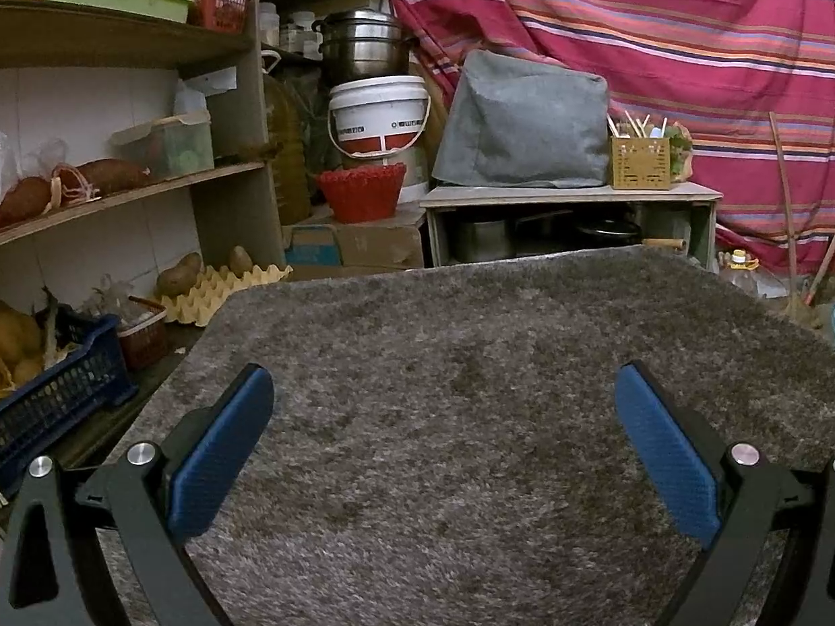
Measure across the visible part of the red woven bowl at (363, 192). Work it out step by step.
True size: about 19.0 cm
Edges: (326, 201), (401, 186)
Apparent size = sqrt((401 - 326)^2 + (201 - 186)^2) = 76 px
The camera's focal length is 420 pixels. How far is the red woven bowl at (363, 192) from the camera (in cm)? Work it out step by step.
Distance = focal length * true size / apparent size = 420 * 19.0 / 76 = 105.0 cm
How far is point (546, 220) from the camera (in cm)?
128.3
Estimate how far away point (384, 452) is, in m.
0.286
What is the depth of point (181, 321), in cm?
73.0
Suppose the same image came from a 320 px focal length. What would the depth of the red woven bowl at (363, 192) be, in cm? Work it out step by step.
Distance = focal length * true size / apparent size = 320 * 19.0 / 76 = 80.0 cm
